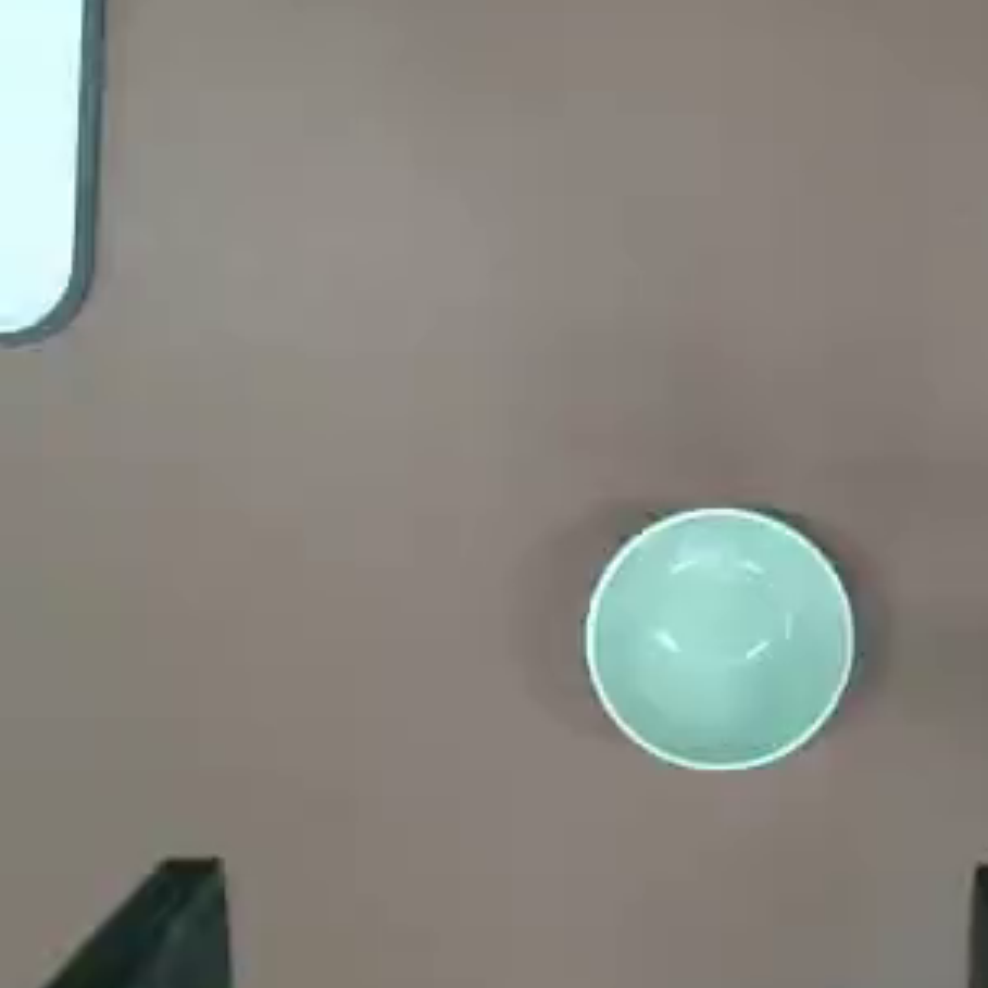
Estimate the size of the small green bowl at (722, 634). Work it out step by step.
Actual span: about 12.7 cm
Opposite edges: (585, 639), (852, 639)
Apparent span = 852 - 585 = 267 px
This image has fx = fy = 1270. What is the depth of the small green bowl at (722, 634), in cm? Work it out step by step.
Depth = focal length * actual span / apparent span = 1270 * 12.7 / 267 = 60.4 cm
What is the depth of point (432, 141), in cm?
60.5
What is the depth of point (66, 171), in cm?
60.5
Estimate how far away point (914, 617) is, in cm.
62.3
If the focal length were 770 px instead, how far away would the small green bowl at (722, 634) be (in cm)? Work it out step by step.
Depth = focal length * actual span / apparent span = 770 * 12.7 / 267 = 36.6 cm
